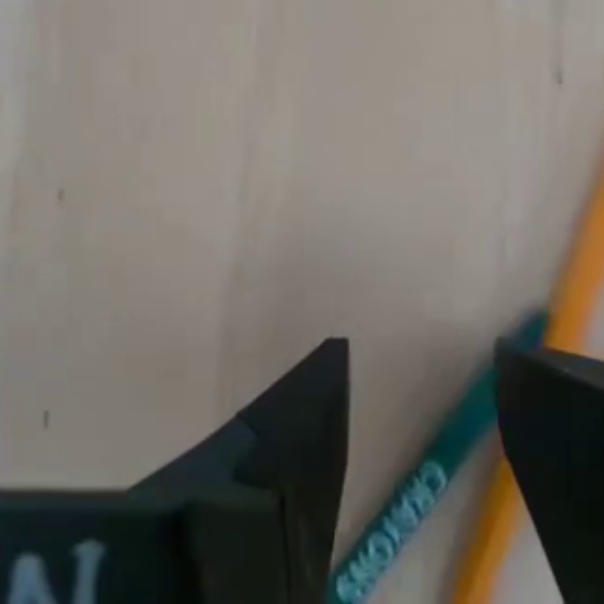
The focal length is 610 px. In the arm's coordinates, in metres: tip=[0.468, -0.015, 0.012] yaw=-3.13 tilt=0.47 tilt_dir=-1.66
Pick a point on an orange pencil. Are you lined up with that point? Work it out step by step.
Orange pencil: pixel (584, 275)
Where the gripper would land: (408, 366)
Error right in the picture ~ 0.037 m
Error up in the picture ~ 0.019 m
Picture right, in the arm's axes = (cos(yaw), sin(yaw)) = (cos(-3.13), sin(-3.13)) = (-1.000, -0.012)
Picture up, in the arm's axes = (-sin(yaw), cos(yaw)) = (0.012, -1.000)
Move = error right * picture right + error up * picture up = 0.037 * (-1.000, -0.012) + 0.019 * (0.012, -1.000) = (-0.037, -0.019) m
New position = tip + move = (0.468, -0.015) + (-0.037, -0.019) = (0.431, -0.034) m
Length of the move = sqrt((-0.037)**2 + (-0.019)**2) = 0.042 m
Lined up (within 0.02 m)? 0.042 >= 0.02, so no
